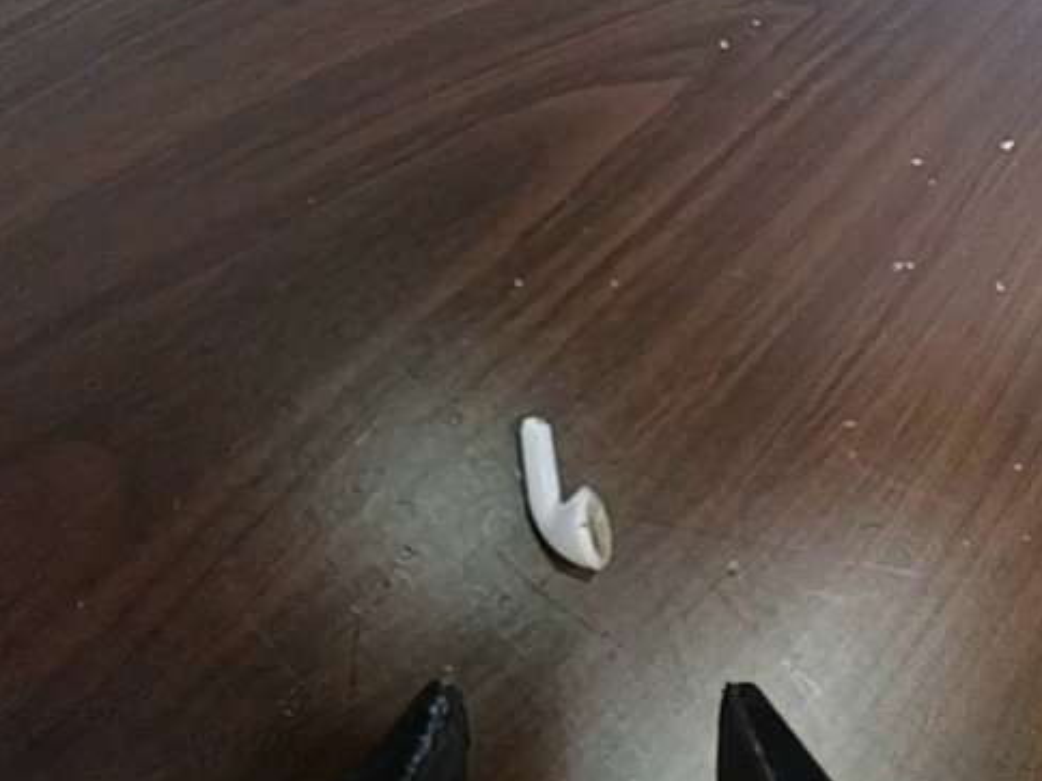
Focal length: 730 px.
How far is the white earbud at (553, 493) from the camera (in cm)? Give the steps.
Real size ≈ 2.9 cm
Opposite edges: (521, 446), (604, 566)
Size in pixels = √((604 − 521)² + (566 − 446)²) = 146 px
Depth = focal length × real size ÷ size in pixels = 730 × 2.9 ÷ 146 = 14.5 cm
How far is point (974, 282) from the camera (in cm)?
20.4
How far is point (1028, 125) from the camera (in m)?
0.26
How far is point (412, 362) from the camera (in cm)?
14.9
